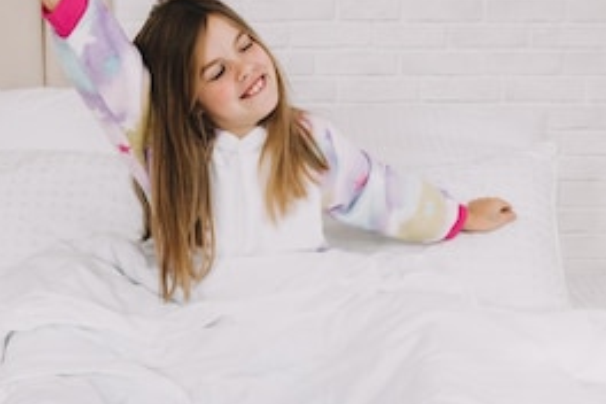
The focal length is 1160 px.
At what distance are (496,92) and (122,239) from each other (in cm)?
130

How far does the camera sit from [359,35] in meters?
2.87

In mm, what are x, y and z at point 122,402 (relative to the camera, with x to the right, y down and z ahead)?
(-222, 247, 1422)

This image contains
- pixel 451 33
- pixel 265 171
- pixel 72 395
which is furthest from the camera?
pixel 451 33

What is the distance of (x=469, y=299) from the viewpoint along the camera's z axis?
1844 millimetres

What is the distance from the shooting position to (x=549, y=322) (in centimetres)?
179

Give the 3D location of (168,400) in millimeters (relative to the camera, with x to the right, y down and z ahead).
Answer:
(-168, 248, 1449)

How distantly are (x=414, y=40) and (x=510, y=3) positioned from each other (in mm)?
254

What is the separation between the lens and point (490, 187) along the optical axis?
222 centimetres

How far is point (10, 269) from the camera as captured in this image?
5.98 feet

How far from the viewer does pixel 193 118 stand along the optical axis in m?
1.90

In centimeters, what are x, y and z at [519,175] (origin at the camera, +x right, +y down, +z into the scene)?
(42, -5, 225)

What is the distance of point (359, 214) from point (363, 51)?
0.92m

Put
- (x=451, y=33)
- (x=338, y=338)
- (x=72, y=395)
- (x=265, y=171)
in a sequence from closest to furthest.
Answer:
(x=72, y=395)
(x=338, y=338)
(x=265, y=171)
(x=451, y=33)

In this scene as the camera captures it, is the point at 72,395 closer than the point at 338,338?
Yes

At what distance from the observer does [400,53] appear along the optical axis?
289 centimetres

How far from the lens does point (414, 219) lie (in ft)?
6.73

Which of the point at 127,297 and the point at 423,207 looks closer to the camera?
the point at 127,297

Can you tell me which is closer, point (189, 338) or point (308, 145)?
point (189, 338)

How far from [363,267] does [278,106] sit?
0.32 meters

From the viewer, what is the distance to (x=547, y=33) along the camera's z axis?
2910mm

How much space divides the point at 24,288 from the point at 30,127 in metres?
0.82

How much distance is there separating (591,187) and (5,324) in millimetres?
1828
